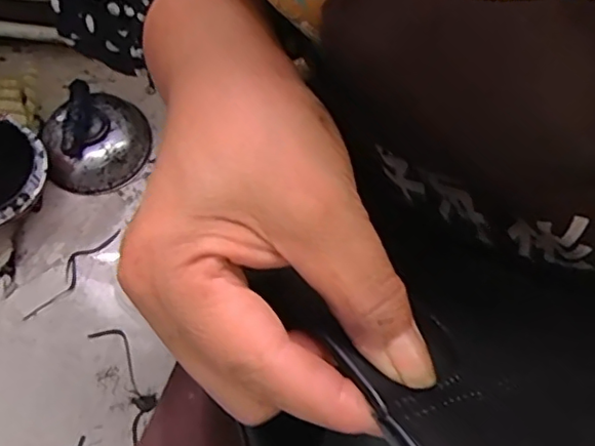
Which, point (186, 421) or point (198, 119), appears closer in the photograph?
point (198, 119)

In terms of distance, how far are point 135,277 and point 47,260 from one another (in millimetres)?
649

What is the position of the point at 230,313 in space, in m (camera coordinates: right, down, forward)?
(-0.018, 0.025, 0.165)

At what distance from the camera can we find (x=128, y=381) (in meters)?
0.70

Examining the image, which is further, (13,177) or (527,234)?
(13,177)

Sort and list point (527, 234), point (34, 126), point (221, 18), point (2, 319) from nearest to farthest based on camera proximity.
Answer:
point (221, 18) → point (527, 234) → point (2, 319) → point (34, 126)

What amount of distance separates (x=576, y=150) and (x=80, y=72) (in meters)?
0.81

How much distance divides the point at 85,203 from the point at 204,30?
2.083 ft

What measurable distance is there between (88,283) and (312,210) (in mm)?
634

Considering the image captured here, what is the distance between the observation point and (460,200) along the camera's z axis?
0.802ft

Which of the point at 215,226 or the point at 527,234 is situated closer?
the point at 215,226

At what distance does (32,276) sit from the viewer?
0.75 meters

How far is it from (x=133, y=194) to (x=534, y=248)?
2.075ft

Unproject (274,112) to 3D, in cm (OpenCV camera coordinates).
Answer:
(-0.7, -3.2, 17.9)

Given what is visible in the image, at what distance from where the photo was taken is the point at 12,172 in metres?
0.79

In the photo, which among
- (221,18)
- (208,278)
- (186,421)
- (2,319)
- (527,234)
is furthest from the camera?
(2,319)

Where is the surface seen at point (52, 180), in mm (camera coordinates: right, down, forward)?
(-309, -52, 780)

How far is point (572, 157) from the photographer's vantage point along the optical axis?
187 mm

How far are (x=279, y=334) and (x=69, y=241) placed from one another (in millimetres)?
667

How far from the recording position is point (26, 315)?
72.8 centimetres

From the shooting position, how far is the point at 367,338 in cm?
17.2

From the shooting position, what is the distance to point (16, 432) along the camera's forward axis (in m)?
0.68

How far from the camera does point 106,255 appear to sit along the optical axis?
2.481 feet
